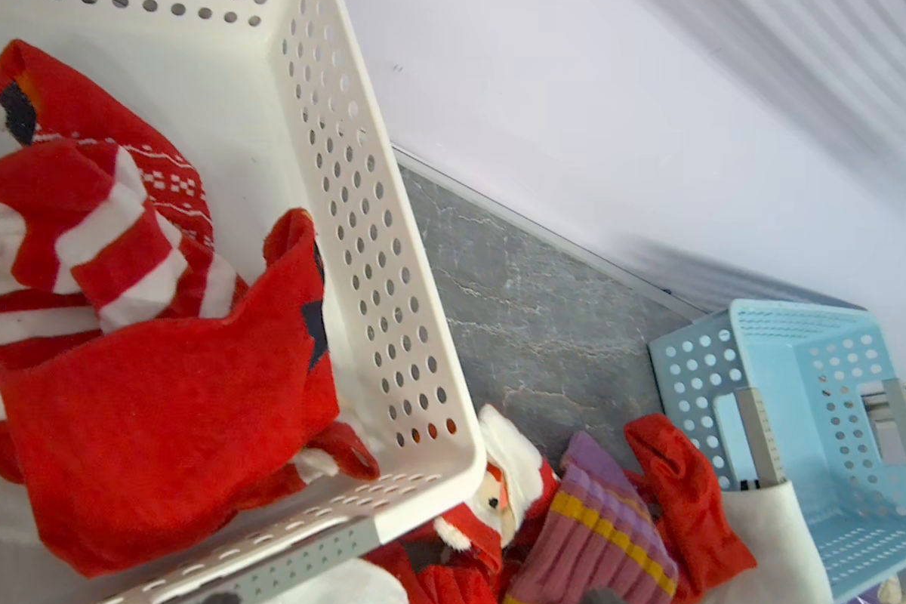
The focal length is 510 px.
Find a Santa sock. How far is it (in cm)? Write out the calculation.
Position in the image: (677, 483)
Opposite edges: (661, 415), (713, 587)
Apparent size = sqrt((713 - 661)**2 + (587 - 415)**2) = 180 px
Real size ~ 11.6 cm
Depth = focal length * real size / apparent size = 510 * 11.6 / 180 = 32.9 cm
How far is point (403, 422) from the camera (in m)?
0.278
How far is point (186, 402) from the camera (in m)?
0.193
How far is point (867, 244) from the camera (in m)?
0.446
